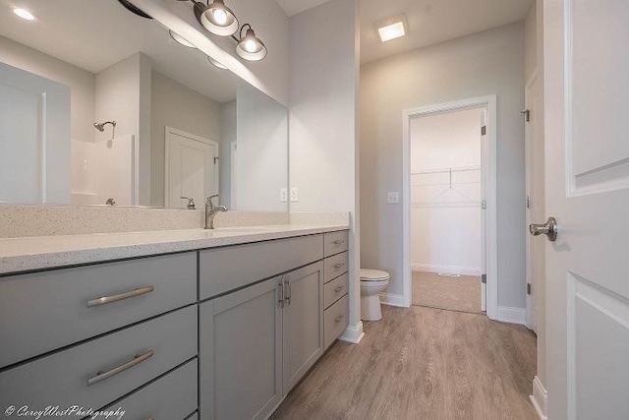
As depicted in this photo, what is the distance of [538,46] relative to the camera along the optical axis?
1.35 m

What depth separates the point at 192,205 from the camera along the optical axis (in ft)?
4.74

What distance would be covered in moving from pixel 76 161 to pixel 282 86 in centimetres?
151

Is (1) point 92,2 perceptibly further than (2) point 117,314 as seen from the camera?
Yes

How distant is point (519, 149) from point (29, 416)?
2.99 meters

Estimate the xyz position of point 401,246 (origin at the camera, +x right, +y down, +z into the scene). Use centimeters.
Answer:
(87, 36, 254)

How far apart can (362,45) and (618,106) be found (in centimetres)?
258

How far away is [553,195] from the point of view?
691 millimetres

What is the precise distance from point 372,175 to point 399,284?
1150 mm

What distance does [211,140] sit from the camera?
5.28 ft

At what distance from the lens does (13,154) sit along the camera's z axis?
843mm

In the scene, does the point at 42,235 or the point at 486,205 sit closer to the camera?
the point at 42,235

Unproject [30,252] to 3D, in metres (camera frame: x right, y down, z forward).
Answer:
(-0.55, 0.08, 0.49)

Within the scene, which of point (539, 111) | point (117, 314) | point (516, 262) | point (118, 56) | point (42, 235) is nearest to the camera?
point (117, 314)

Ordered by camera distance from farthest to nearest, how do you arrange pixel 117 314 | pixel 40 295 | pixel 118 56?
pixel 118 56, pixel 117 314, pixel 40 295

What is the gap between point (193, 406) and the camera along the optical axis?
75 centimetres

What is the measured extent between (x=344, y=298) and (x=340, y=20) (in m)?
2.10

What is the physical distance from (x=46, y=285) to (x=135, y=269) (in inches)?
6.1

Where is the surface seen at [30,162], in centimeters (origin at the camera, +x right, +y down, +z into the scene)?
(-99, -16, 89)

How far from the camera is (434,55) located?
2.50 metres

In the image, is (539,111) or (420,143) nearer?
(539,111)

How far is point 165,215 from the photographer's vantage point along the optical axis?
1.28 meters

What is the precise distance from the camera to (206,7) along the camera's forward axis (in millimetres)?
1326
